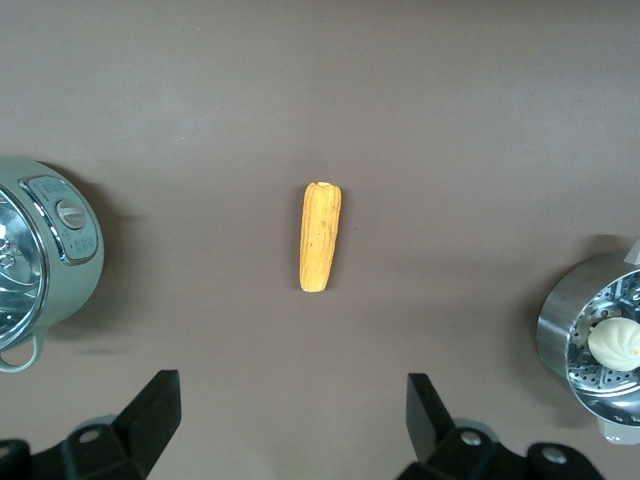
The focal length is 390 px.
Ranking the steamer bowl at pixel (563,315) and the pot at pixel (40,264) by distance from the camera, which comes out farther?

steamer bowl

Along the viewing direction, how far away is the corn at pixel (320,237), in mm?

531

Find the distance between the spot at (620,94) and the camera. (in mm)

531

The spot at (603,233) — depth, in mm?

565

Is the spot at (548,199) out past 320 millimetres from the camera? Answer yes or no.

yes

